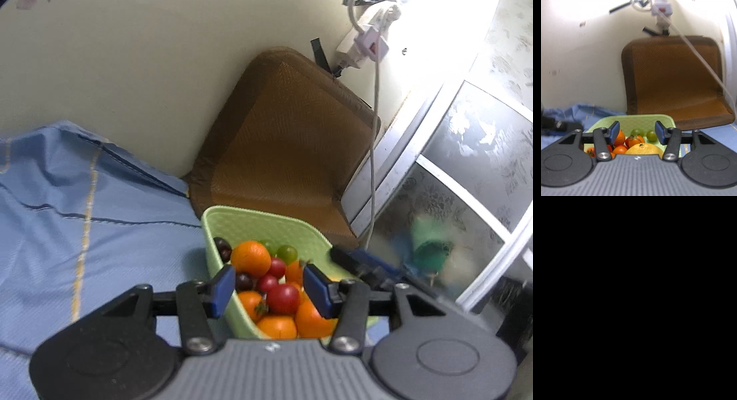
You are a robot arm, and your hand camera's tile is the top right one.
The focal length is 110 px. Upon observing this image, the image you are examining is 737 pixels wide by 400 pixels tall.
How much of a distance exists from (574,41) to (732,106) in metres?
0.679

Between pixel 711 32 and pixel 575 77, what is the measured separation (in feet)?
1.897

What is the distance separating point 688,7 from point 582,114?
601 millimetres

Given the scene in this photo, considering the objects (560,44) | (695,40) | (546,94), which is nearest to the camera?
(695,40)

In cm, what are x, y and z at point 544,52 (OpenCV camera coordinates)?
(-47.1, -22.8, 38.2)

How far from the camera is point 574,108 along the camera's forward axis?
41.4 centimetres

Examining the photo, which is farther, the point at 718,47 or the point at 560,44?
the point at 560,44

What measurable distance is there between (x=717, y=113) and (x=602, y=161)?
0.350m

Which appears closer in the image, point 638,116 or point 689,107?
point 638,116

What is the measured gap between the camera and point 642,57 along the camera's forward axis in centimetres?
34.1

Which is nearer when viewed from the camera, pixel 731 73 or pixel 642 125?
pixel 642 125

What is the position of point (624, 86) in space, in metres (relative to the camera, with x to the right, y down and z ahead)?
(-0.052, -0.042, 0.405)

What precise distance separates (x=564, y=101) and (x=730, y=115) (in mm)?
666

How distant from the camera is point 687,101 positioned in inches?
14.58

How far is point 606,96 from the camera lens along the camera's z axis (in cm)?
42.3

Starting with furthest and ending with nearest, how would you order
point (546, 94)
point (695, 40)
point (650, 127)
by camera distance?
point (546, 94) → point (695, 40) → point (650, 127)

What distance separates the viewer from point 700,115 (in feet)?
0.981

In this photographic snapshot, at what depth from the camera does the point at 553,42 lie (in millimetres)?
366

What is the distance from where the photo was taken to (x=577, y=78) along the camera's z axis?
16.16 inches

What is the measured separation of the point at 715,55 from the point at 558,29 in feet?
2.227

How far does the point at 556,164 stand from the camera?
0.041 meters

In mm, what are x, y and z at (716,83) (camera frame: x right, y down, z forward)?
(295, -54, 354)

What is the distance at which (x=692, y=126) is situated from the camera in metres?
0.269
